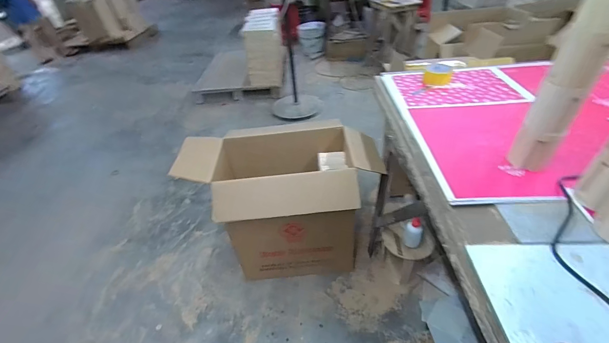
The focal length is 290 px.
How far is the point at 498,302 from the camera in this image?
1.494 feet

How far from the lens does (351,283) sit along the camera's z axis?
47.75 inches

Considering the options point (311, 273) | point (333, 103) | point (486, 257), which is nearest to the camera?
point (486, 257)

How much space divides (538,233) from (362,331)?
0.75 meters

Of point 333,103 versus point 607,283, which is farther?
point 333,103

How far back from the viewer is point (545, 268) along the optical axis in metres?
0.49

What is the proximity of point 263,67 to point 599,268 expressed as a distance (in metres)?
2.46

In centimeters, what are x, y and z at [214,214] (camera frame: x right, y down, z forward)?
(-27.3, 13.1, 89.4)

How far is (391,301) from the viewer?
3.754ft

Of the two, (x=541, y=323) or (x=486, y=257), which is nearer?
(x=541, y=323)

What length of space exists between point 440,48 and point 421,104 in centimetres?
93.5

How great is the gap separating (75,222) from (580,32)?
2.10 m

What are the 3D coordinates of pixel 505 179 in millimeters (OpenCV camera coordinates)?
(459, 18, 671)

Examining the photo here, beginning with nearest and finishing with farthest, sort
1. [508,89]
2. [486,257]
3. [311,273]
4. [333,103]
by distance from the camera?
[486,257]
[508,89]
[311,273]
[333,103]

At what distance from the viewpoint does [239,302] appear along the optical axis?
3.915 ft

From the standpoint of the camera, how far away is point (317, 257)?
1223mm

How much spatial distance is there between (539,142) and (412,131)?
280 millimetres

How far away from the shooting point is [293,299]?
3.889ft

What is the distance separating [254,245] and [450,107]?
2.773 ft

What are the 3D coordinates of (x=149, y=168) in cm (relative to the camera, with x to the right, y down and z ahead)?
(-108.7, -2.2, 206.9)

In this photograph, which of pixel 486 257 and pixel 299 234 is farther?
pixel 299 234

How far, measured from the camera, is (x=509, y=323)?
0.43 meters

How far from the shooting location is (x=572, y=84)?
548 mm
